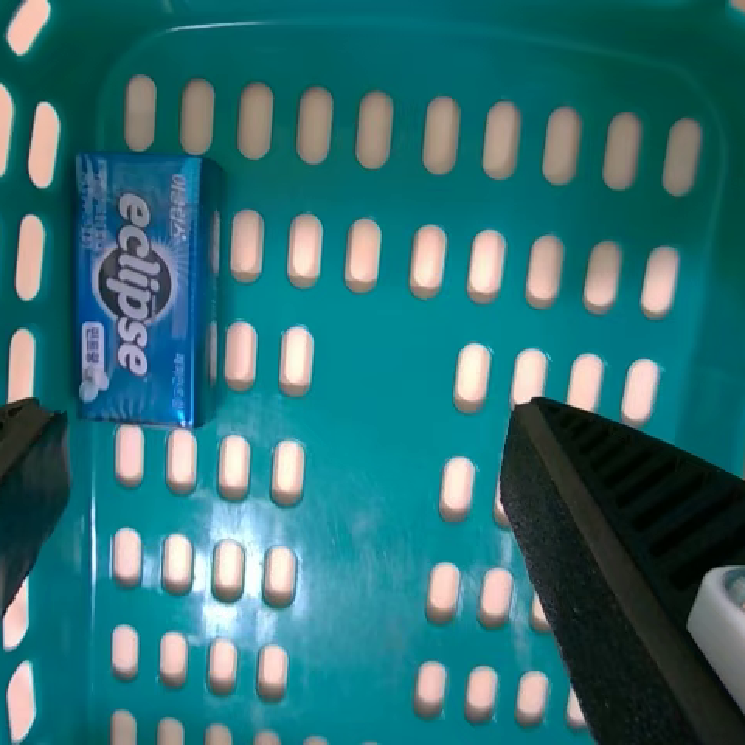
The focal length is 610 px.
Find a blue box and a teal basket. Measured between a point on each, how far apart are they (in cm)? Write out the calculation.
Blue box: at (146, 224), depth ≈ 16.8 cm
Teal basket: at (498, 202), depth ≈ 18.0 cm
Difference across the image ≈ 10.2 cm
Depth difference = 18.0 - 16.8 = 1.2 cm
Straight-line distance = sqrt(difference across the image^2 + depth difference^2) = sqrt(10.2^2 + 1.2^2) = 10.3 cm
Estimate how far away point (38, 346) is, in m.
0.170
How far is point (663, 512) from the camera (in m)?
0.083
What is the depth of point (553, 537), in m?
0.092
